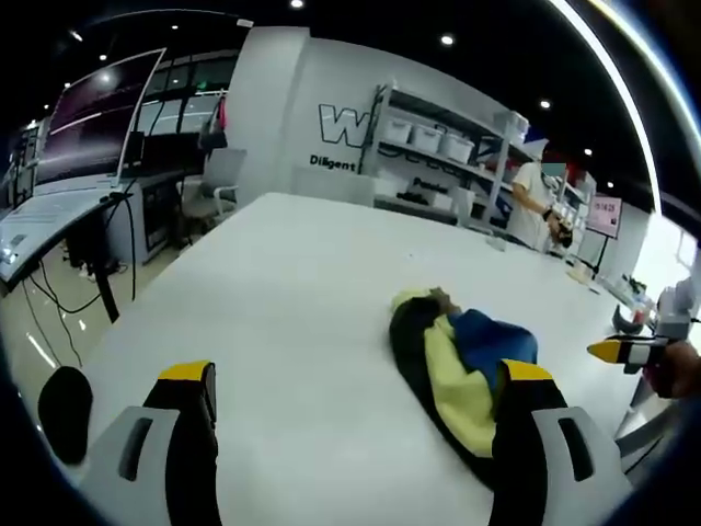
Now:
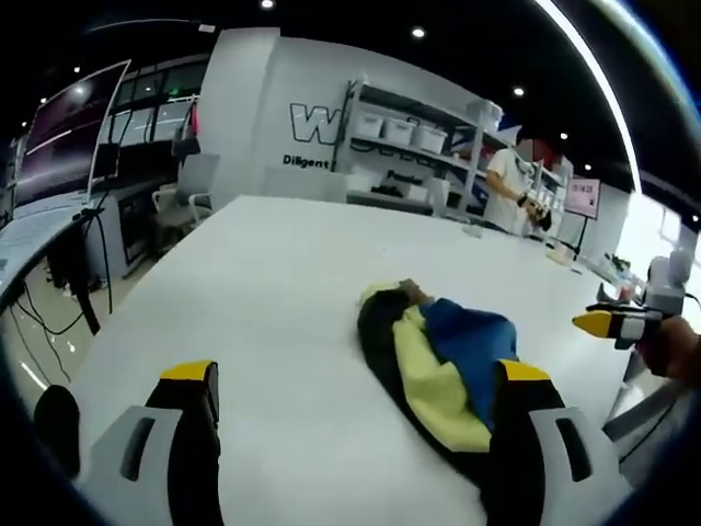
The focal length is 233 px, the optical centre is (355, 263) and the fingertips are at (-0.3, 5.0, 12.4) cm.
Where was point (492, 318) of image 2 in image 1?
[516, 331]
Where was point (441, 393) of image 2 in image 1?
[469, 400]
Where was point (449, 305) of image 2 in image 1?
[478, 316]
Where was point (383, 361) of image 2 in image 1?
[414, 366]
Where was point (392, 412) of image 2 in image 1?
[419, 416]
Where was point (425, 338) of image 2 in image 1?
[453, 346]
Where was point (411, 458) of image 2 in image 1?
[432, 462]
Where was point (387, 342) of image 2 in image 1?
[418, 348]
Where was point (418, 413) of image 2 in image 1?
[446, 419]
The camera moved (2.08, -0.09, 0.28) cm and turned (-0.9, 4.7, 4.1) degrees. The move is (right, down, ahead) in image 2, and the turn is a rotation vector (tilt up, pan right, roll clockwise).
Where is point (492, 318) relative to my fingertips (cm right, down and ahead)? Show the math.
In image 1: (516, 331)
Lens distortion: too large to triangulate
Depth by eye ≈ 23.9 cm
Right of the camera ≈ 16.4 cm
Down from the camera ≈ 6.6 cm
From the fingertips = (right, down, depth) - fingertips = (16.4, 6.6, 23.9) - (-0.3, 5.0, 12.4) = (16.7, 1.6, 11.5) cm
Between the fingers? no
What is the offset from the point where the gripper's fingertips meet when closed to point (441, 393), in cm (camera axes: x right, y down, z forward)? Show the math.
In image 1: (469, 400)
Lens distortion: too large to triangulate
Depth by eye ≈ 17.1 cm
Right of the camera ≈ 7.6 cm
Down from the camera ≈ 11.5 cm
From the fingertips = (right, down, depth) - fingertips = (7.6, 11.5, 17.1) - (-0.3, 5.0, 12.4) = (7.9, 6.5, 4.7) cm
Between the fingers? no
